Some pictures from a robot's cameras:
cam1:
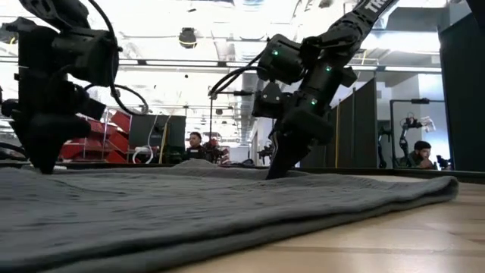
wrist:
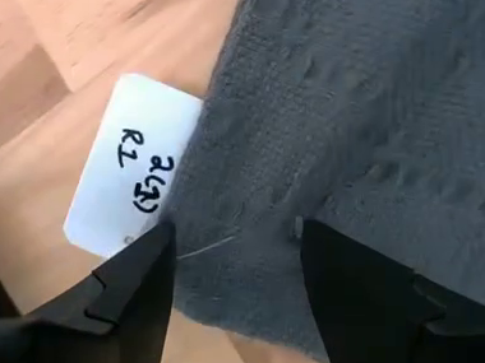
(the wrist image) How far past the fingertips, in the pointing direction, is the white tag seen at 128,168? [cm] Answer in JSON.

{"estimate_cm": 2.1}

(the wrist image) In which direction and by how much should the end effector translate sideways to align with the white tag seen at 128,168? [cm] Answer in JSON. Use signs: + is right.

{"right_cm": -3.3}

